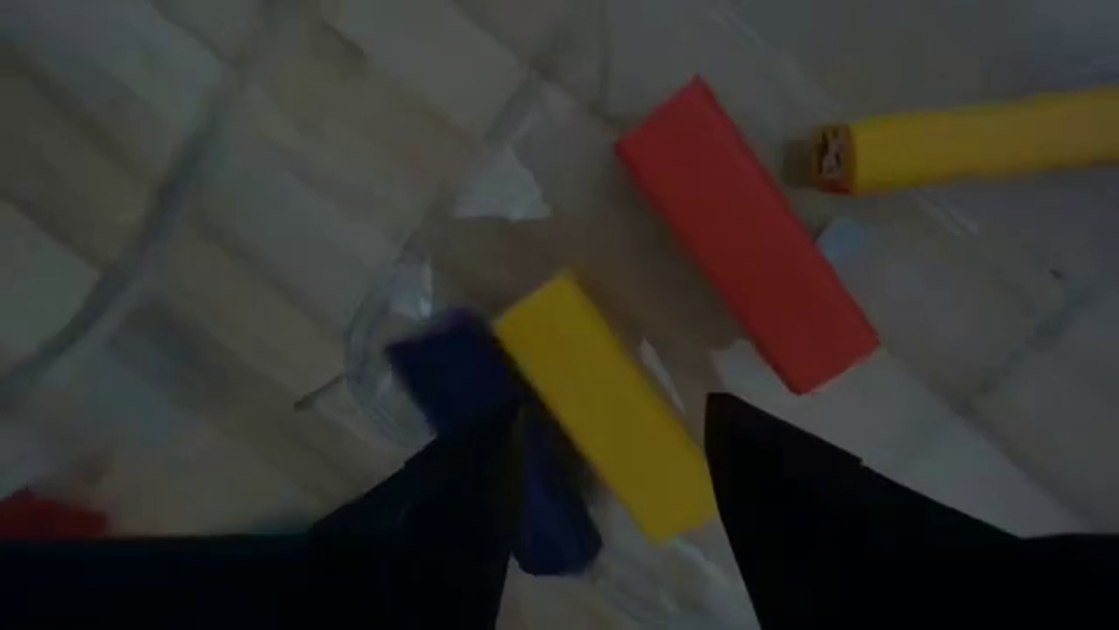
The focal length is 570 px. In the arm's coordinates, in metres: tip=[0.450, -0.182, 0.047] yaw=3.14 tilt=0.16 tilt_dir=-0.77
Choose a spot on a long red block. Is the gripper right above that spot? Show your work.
Long red block: at (708, 186)
Going straight down, the gripper lands at: (622, 362)
Gap right in the image ≈ 0.018 m
Gap up in the image ≈ 0.042 m
Image right, in the arm's axes = (cos(yaw), sin(yaw)) = (cos(3.14), sin(3.14)) = (-1.000, 0.002)
Image up, in the arm's axes = (-sin(yaw), cos(yaw)) = (-0.002, -1.000)
Move = gap right × image right + gap up × image up = 0.018 × (-1.000, 0.002) + 0.042 × (-0.002, -1.000) = (-0.018, -0.042) m
Target = tip + move = (0.450, -0.182) + (-0.018, -0.042) = (0.432, -0.224) m
Length of the move = √((-0.018)² + (-0.042)²) = 0.046 m
Lined up (within 0.02 m)? 0.046 ≥ 0.02, so no
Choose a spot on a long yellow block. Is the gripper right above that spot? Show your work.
Long yellow block: at (619, 420)
Going straight down, the gripper lands at: (622, 362)
Gap right in the image ≈ 0.000 m
Gap up in the image ≈ -0.015 m
Image right, in the arm's axes = (cos(yaw), sin(yaw)) = (cos(3.14), sin(3.14)) = (-1.000, 0.002)
Image up, in the arm's axes = (-sin(yaw), cos(yaw)) = (-0.002, -1.000)
Move = gap right × image right + gap up × image up = 0.000 × (-1.000, 0.002) + (-0.015) × (-0.002, -1.000) = (0.000, 0.015) m
Target = tip + move = (0.450, -0.182) + (0.000, 0.015) = (0.450, -0.167) m
Length of the move = √(0.000² + 0.015²) = 0.015 m
Lined up (within 0.02 m)? 0.015 < 0.02, so yes
